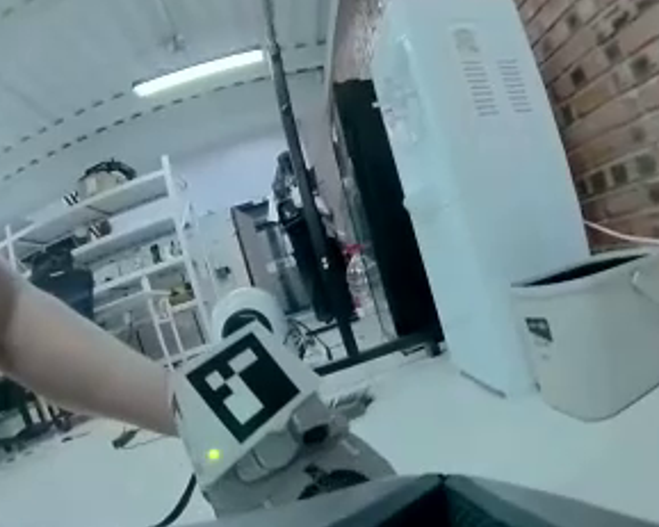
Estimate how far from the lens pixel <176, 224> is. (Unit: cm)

Close to 331.0 cm.

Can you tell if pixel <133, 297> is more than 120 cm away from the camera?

Yes

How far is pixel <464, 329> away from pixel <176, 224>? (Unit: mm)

Close to 3158 mm.

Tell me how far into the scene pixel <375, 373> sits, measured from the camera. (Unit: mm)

1090 mm from the camera.

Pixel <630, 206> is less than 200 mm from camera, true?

No

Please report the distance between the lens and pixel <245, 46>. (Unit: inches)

About 135.2 in.

